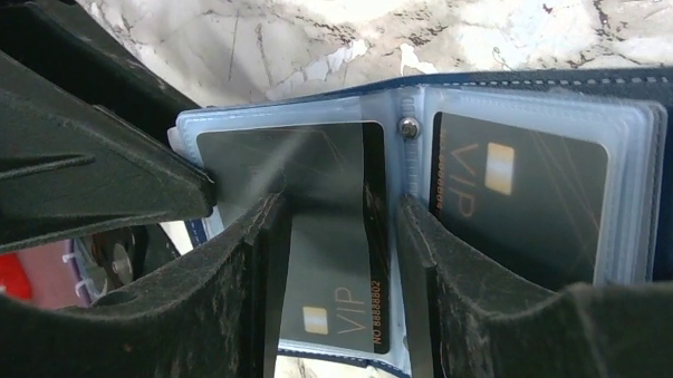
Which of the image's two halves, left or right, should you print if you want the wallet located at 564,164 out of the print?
Left.
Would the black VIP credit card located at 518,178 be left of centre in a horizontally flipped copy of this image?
Yes.
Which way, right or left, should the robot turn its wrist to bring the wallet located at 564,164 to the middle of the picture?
Right.
